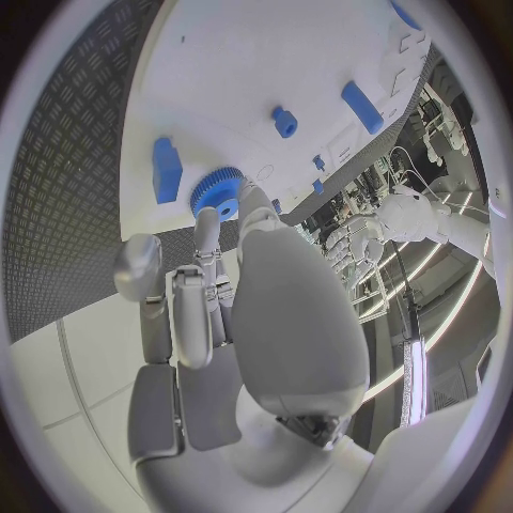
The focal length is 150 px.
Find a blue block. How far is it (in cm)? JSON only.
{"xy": [168, 170], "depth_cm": 5.8}
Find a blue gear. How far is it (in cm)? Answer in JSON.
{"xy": [218, 189], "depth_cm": 12.0}
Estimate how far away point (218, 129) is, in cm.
8.2
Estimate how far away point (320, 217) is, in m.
1.829
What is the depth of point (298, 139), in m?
0.132
